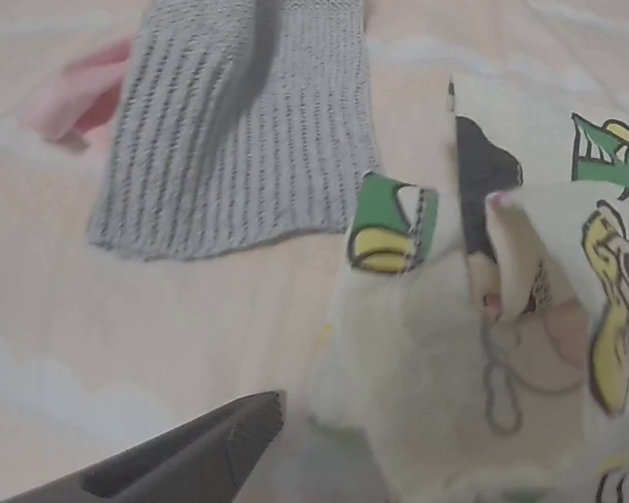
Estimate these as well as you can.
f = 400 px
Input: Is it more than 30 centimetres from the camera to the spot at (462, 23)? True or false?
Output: False.
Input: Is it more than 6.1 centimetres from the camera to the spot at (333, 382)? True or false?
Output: True.
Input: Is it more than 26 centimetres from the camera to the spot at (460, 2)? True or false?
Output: False.
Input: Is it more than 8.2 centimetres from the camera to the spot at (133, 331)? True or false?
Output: True.
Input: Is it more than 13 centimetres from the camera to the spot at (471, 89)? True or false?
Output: False.
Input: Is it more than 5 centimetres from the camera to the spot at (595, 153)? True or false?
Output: True.
